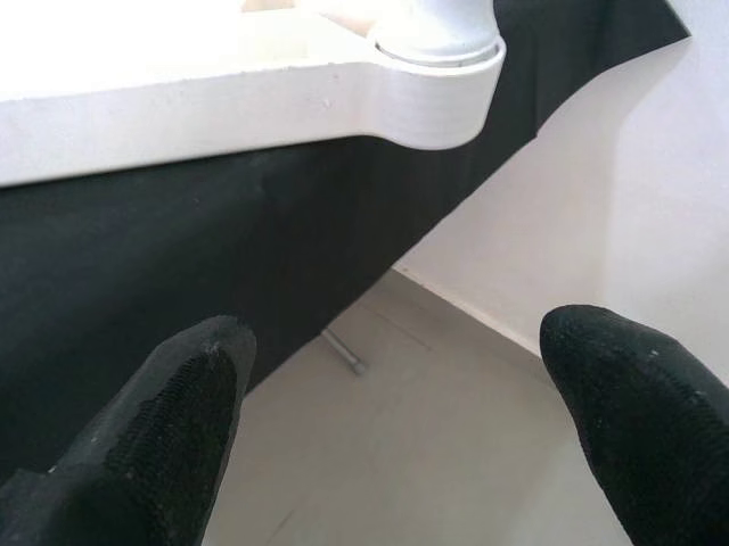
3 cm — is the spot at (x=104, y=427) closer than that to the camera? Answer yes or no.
No
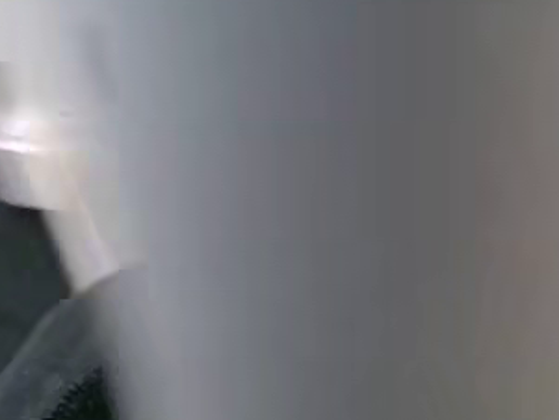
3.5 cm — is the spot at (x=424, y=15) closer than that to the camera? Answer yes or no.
No
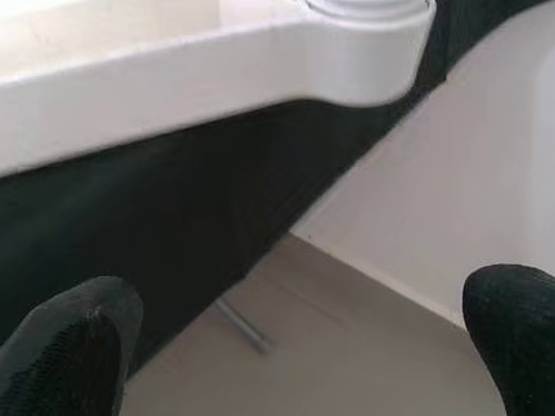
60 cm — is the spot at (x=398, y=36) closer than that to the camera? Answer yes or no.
Yes
